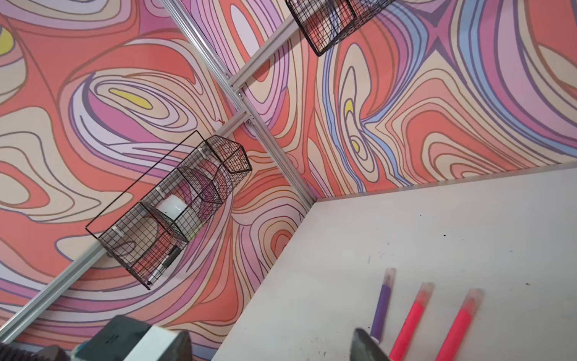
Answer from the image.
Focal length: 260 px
(1) please estimate depth for the point at column 362, row 71
(in cm) Roughly is fine.
Solution: roughly 60 centimeters
(2) The point at column 181, row 169 — depth, in cm? Roughly is fine.
Solution: roughly 67 centimeters
(3) What distance is the point at column 198, row 65 from the camera at, in cm? Roughly is fine.
Solution: roughly 78 centimeters
(4) depth of the point at column 142, row 36
(in cm) Roughly is fine.
Solution: roughly 69 centimeters
(5) At what distance from the camera does the point at column 404, row 248 appear, in cm? Roughly is fine.
Solution: roughly 52 centimeters
(6) Estimate how far the point at column 198, row 65 lies from the point at column 142, row 36 in the physical scene. (in cm) Roughly is fine.
Solution: roughly 16 centimeters
(7) Can you tell how far the point at column 175, row 208 is from the camera, in cm? Roughly is fine.
Solution: roughly 53 centimeters
